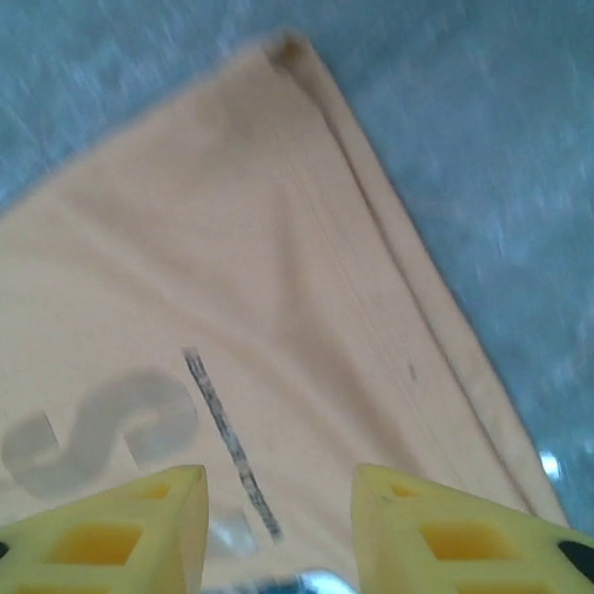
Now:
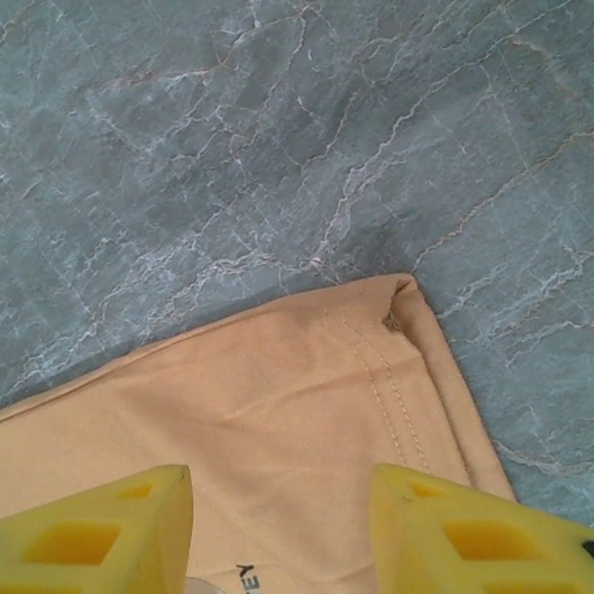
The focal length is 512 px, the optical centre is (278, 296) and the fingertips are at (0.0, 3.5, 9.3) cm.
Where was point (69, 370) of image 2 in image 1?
[16, 190]
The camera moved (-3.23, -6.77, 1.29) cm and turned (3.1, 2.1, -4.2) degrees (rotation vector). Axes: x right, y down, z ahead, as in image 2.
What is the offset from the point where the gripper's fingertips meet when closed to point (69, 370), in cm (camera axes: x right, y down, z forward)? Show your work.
Match in image 1: (16, 190)
Lens distortion: small
Corrected for the turn = (16, 190) rotated by (-3.1, -2.1, 4.2) degrees = (2, 197)
Parallax in y = 197 - 370 = -173 px
Pixels from centre = 197 - 296 = -99 px
Depth = (focal length * move down - pixels from centre * move ahead) / parallax = (512 * (-6.77) - (-99) * 1.29) / (-173) = (-3466.24 - (-127.71)) / (-173) = -3338.53 / (-173) = 19.3 cm
Right of the camera = (x - centre x) * depth / focal length = (69 - 278) * 19.3 / 512 = -7.9 cm
Down from the camera = (y - centre y) * depth / focal length = (370 - 296) * 19.3 / 512 = 2.8 cm
Offset = (right, down, depth) - fingertips = (-7.9, 2.8, 19.3) - (0.0, 3.5, 9.3) = (-7.9, -0.7, 10.0) cm
Between the fingers? no
